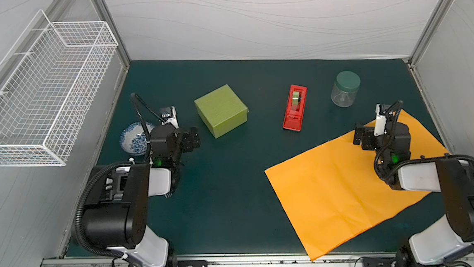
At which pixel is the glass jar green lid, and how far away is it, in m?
(345, 85), 1.035 m
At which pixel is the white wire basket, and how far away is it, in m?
(29, 109), 0.696 m
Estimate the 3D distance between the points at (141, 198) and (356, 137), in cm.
63.8
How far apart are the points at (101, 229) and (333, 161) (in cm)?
70.4
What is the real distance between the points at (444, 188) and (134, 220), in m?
0.512
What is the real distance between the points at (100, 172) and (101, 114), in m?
0.705
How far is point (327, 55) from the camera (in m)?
1.263
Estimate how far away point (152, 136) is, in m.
0.734
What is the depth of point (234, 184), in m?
0.904
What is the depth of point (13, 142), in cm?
63.9
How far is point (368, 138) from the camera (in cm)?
88.5
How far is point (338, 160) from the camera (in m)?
0.994
